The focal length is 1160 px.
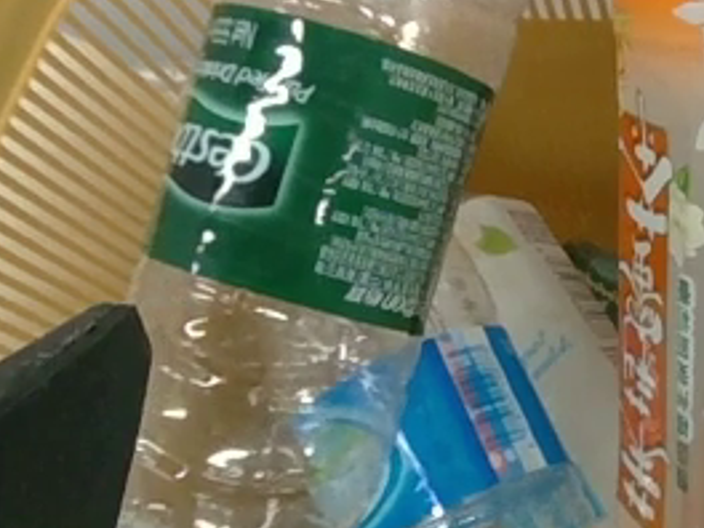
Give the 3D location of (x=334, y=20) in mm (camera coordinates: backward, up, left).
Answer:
(-226, 48, 3)

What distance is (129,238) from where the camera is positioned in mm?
329

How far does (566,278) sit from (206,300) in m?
0.145

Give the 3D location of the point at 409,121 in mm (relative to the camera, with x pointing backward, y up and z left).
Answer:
(-225, 28, -12)

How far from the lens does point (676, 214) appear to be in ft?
0.646

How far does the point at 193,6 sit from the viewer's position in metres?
0.316

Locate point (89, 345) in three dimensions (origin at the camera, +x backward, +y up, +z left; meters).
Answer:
(-0.134, -0.009, 0.029)

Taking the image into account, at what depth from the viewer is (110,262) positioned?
12.76 inches

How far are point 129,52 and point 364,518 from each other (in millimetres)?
137

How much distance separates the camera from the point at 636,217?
0.210m

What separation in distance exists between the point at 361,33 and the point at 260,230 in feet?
0.140

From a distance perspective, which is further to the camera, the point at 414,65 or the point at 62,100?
the point at 62,100

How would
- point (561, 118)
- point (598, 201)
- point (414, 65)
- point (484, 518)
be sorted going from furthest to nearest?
point (598, 201)
point (561, 118)
point (484, 518)
point (414, 65)

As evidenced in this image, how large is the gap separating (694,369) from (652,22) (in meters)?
0.062

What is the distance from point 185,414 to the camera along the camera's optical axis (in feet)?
0.769

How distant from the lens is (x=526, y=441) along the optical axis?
27.7 cm

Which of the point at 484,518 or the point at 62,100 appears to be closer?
the point at 484,518

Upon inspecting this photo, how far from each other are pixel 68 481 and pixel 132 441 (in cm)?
2.2

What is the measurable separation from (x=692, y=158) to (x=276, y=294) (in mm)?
83

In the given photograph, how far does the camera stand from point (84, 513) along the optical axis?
0.132m

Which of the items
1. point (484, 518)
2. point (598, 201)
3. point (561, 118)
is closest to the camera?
point (484, 518)

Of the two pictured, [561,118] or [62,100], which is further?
[561,118]

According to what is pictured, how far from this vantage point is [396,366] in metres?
0.241
